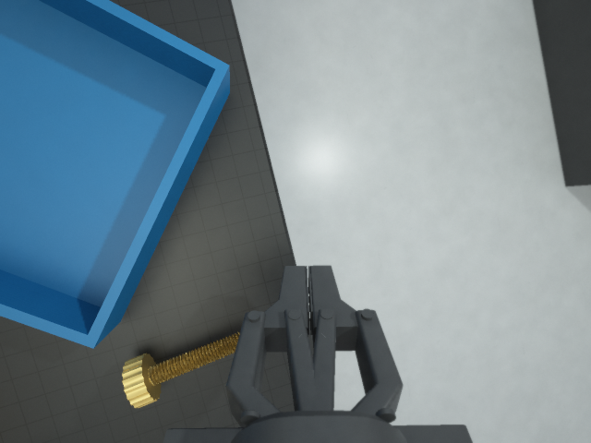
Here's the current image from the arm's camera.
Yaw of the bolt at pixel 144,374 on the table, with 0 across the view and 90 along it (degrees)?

19

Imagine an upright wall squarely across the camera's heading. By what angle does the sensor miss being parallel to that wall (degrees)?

79

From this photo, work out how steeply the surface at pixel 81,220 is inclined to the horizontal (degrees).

0

